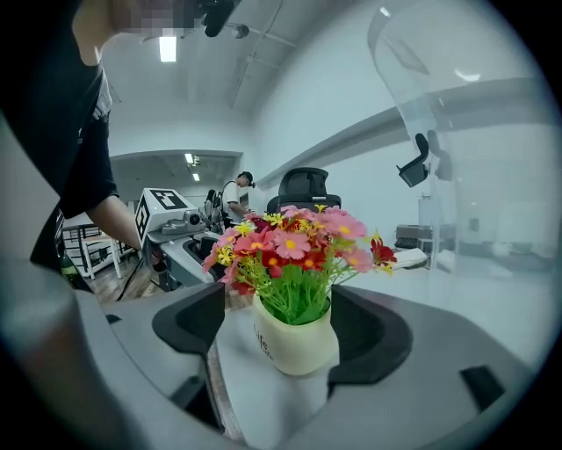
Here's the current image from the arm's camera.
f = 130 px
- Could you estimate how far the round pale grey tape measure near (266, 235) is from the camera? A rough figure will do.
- I don't see the round pale grey tape measure anywhere in the frame.
